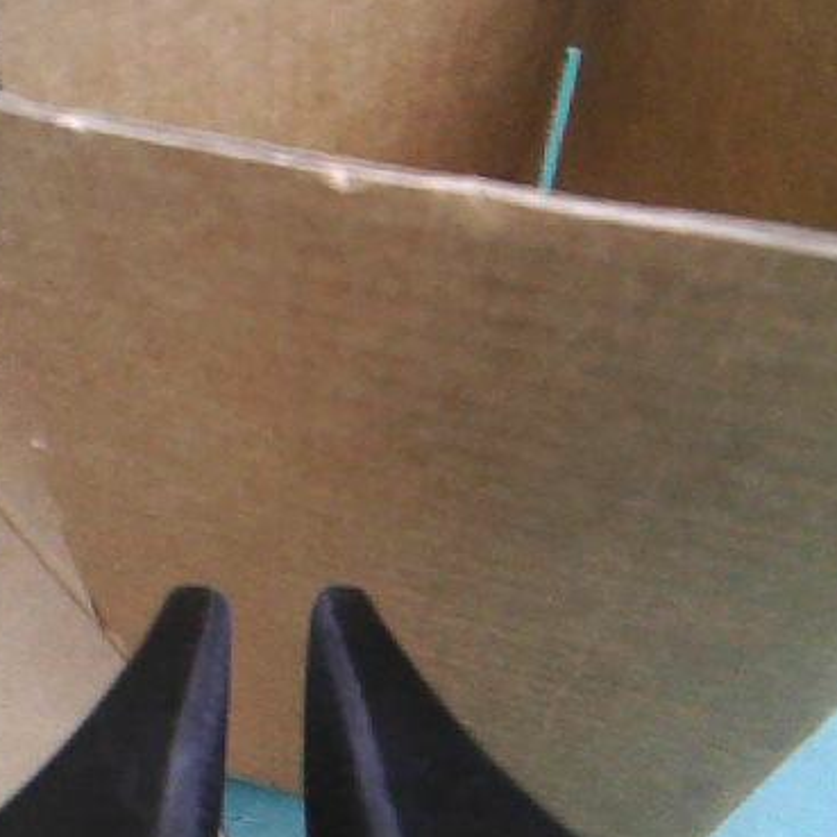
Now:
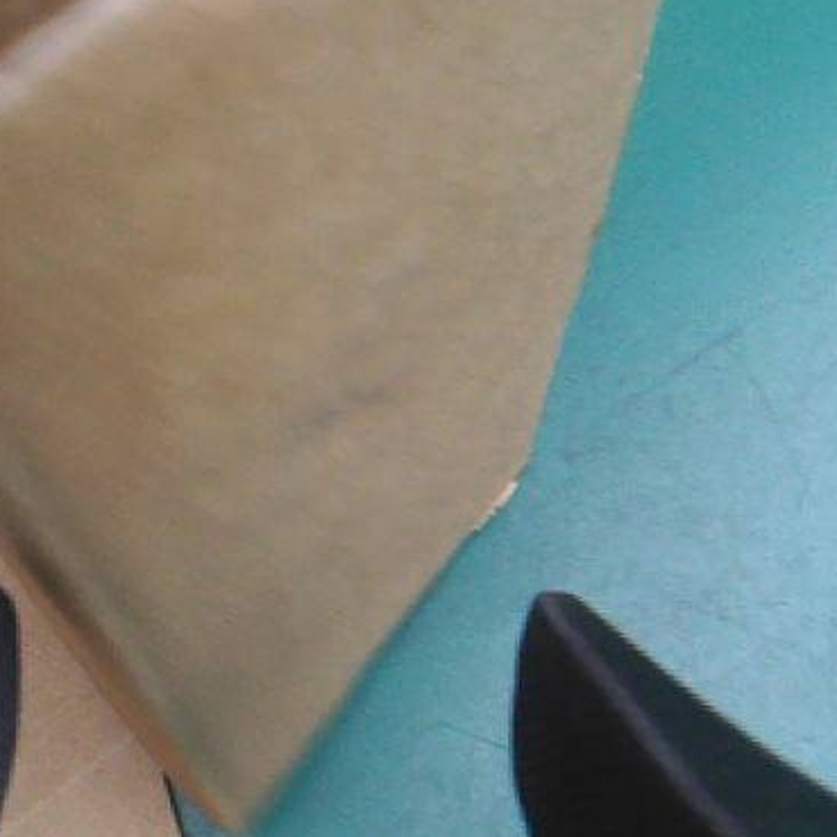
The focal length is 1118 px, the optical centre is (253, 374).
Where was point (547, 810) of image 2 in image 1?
on the gripper
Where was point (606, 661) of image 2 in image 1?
on the gripper
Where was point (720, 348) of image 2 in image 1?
hidden
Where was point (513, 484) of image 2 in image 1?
hidden
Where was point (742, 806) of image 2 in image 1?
on the gripper
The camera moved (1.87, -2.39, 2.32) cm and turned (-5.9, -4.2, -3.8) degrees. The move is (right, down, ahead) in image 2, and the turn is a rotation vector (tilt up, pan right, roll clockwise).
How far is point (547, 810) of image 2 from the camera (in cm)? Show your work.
In image 1: it moves with the camera, so can't triangulate
Depth ≈ 11.0 cm
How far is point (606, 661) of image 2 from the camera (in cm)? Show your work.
In image 1: it moves with the camera, so can't triangulate
Depth ≈ 10.1 cm
